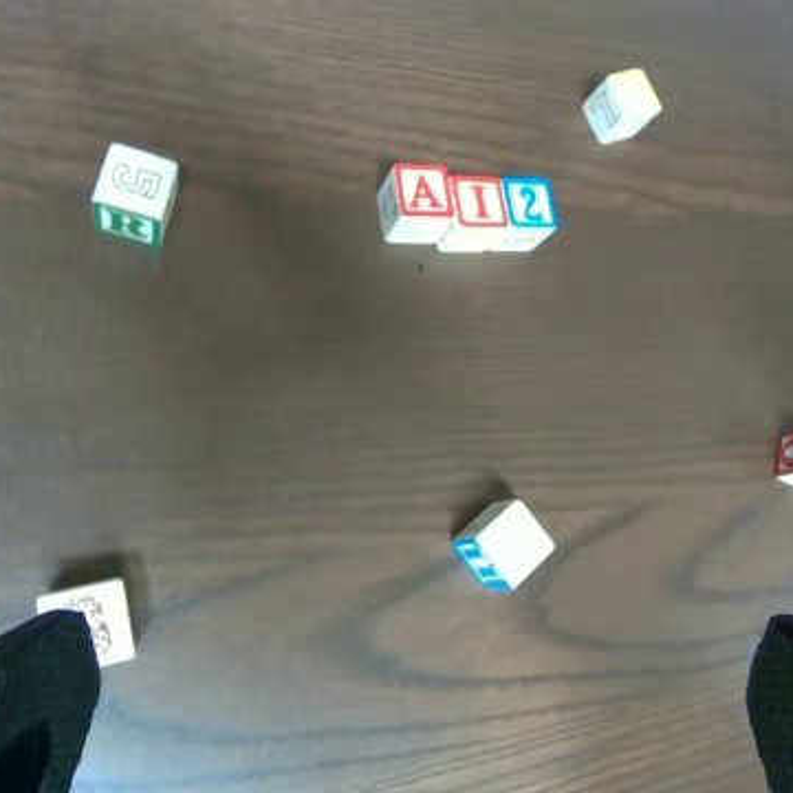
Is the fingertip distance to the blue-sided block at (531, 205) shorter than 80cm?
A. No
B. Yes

B. Yes

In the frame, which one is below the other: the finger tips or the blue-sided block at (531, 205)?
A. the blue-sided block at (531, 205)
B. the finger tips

B. the finger tips

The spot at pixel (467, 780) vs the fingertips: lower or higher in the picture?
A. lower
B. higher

A. lower

